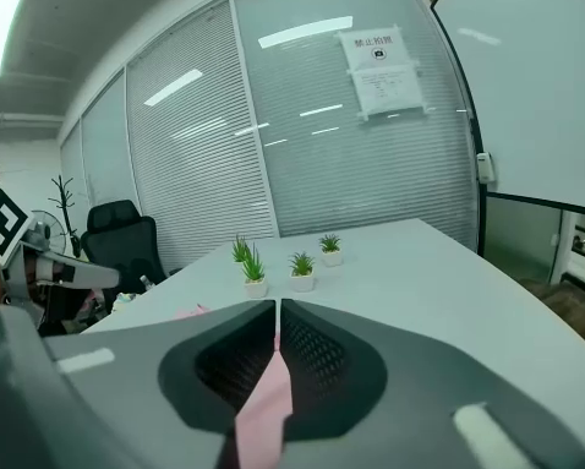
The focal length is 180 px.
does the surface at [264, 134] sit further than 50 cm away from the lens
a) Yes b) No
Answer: a)
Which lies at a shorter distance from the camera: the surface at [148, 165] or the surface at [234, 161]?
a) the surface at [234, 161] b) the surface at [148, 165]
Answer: a)
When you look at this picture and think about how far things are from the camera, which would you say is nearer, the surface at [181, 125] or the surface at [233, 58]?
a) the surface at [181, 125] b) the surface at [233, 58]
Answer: b)
